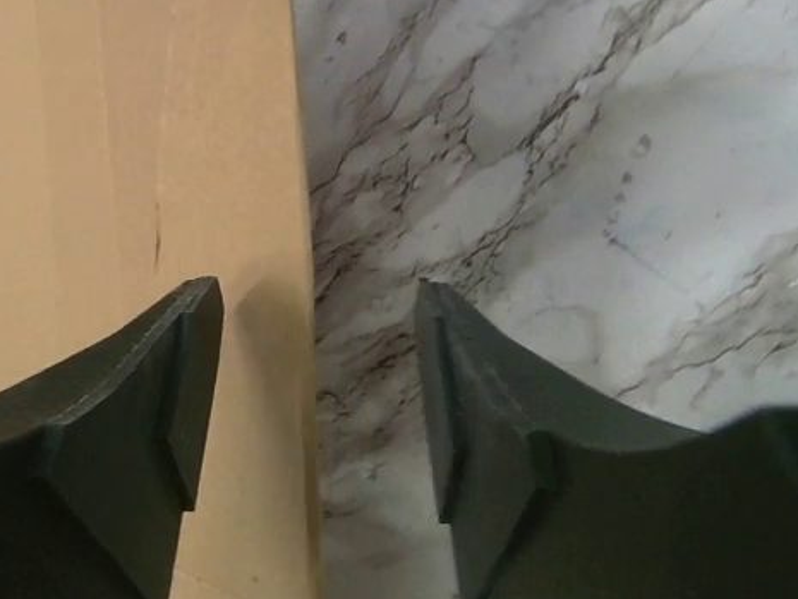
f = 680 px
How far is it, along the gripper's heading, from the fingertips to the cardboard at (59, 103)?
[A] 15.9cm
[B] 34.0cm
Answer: [A] 15.9cm
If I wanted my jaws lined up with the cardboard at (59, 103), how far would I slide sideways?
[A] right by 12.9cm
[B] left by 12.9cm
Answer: [B] left by 12.9cm
